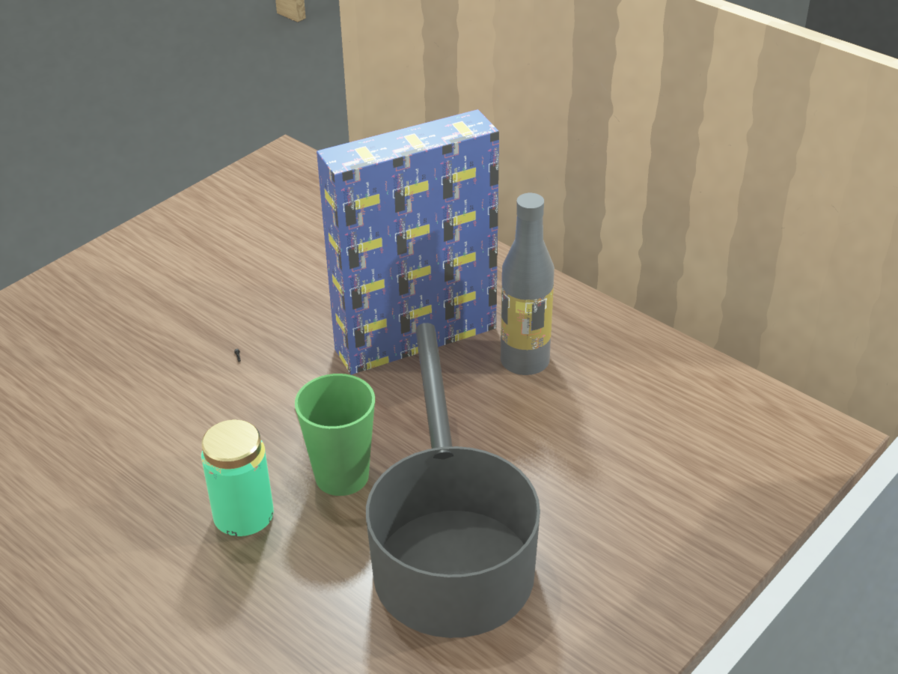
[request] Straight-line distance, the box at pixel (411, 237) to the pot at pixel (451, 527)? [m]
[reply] 0.33
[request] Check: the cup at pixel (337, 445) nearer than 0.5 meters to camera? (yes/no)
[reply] No.
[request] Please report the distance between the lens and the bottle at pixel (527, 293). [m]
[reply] 1.47
